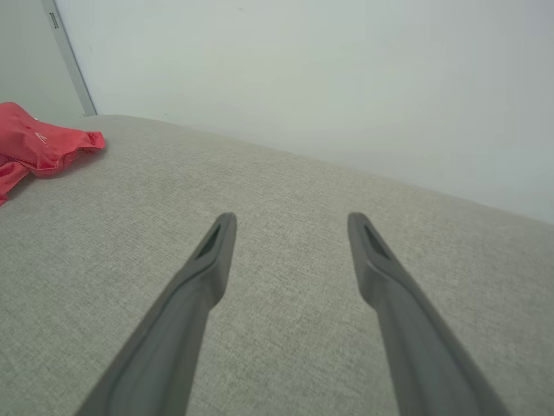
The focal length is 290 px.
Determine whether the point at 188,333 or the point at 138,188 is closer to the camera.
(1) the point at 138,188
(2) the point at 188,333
(2)
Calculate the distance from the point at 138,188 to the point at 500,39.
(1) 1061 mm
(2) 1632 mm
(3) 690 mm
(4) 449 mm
(4)
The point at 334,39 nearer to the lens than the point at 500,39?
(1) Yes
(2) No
(2)
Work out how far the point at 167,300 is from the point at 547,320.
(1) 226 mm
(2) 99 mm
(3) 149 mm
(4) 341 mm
(1)
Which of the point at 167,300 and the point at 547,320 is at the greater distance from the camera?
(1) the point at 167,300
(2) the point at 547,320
(2)
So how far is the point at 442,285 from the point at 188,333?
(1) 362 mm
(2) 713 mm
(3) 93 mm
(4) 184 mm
(4)
